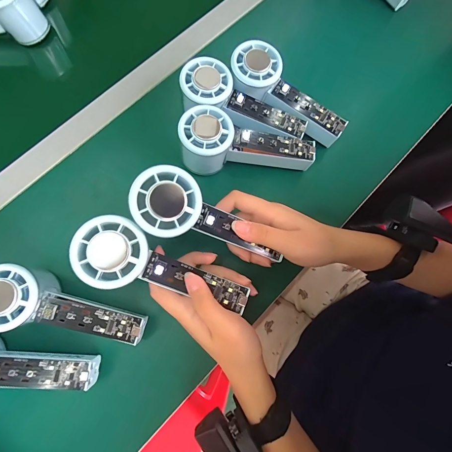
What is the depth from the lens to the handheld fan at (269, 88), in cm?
32.4
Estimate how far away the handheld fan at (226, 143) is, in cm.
31.2
